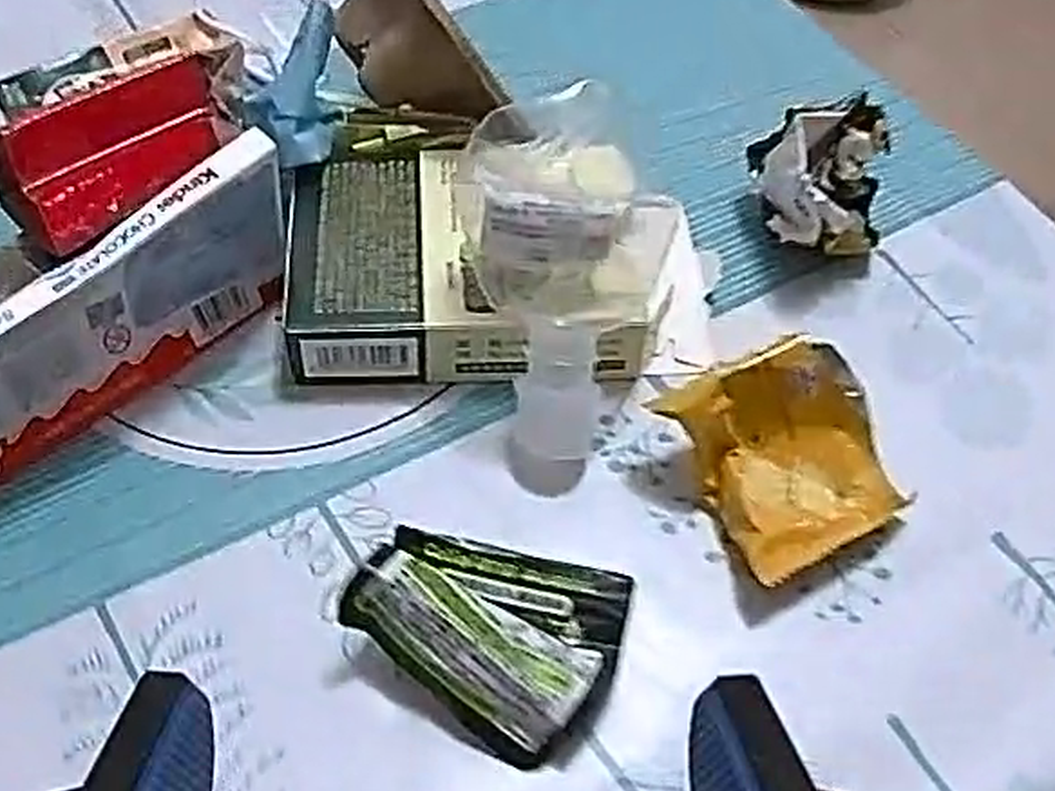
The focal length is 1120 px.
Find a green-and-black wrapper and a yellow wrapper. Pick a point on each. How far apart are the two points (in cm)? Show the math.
Green-and-black wrapper: pixel (496, 638), depth ≈ 33.0 cm
Yellow wrapper: pixel (786, 447), depth ≈ 37.8 cm
Offset across the image ≈ 11.6 cm
Depth offset = 37.8 - 33.0 = 4.8 cm
Distance = √(offset across the image² + depth offset²) = √(11.6² + 4.8²) = 12.6 cm
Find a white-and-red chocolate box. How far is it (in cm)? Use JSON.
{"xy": [71, 348], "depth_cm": 37.1}
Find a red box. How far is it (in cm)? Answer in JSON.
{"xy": [107, 158], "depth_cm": 40.4}
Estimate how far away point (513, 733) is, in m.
0.323
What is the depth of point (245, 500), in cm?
37.6
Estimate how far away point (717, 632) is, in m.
0.356
